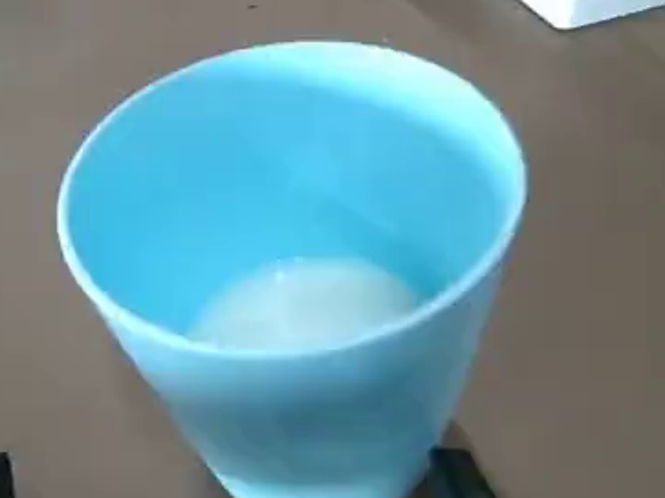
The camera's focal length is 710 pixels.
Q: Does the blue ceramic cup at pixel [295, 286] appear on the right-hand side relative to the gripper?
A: Yes
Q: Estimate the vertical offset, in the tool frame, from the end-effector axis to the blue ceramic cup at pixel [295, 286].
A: Up 3.3 cm
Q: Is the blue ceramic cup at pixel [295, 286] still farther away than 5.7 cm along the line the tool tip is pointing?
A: No
